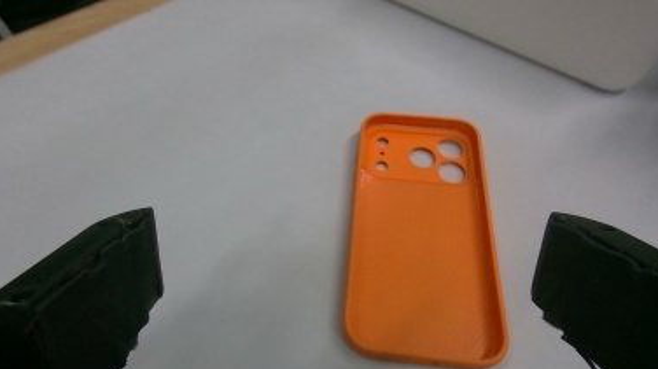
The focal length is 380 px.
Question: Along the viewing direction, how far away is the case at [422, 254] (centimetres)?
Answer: 20.5 cm.

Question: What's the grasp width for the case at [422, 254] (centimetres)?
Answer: 7.7 cm.

